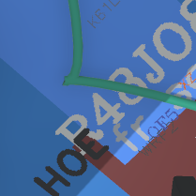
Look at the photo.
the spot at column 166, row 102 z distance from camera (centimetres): 26.5
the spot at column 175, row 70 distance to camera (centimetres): 26.4
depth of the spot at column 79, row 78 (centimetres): 25.5
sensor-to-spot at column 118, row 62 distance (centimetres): 25.9
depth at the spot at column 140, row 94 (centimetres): 26.1
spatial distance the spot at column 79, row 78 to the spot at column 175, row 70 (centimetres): 5.6
